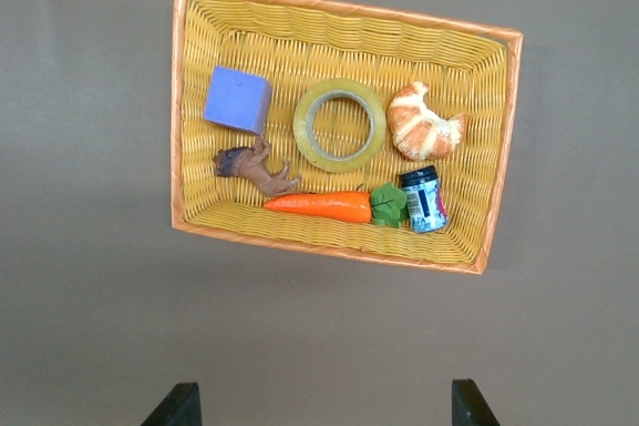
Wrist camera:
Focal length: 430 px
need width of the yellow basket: 15.5 inches
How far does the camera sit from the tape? 21.8 inches
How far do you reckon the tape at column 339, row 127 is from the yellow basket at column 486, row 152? 7.4 inches
